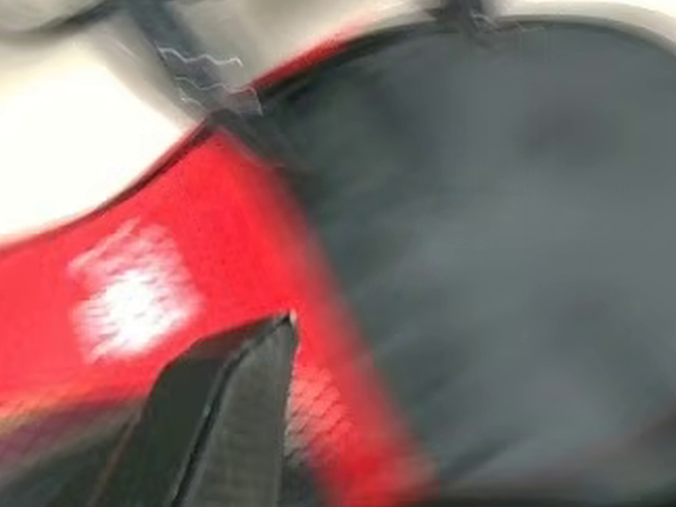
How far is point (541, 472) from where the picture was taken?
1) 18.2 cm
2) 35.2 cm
1
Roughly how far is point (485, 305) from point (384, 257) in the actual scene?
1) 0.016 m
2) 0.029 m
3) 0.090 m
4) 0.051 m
2
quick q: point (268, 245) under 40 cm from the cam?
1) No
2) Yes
2
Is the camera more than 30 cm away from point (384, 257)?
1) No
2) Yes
1
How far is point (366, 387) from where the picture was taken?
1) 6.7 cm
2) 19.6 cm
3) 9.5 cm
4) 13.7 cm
2
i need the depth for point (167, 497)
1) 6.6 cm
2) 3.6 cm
1
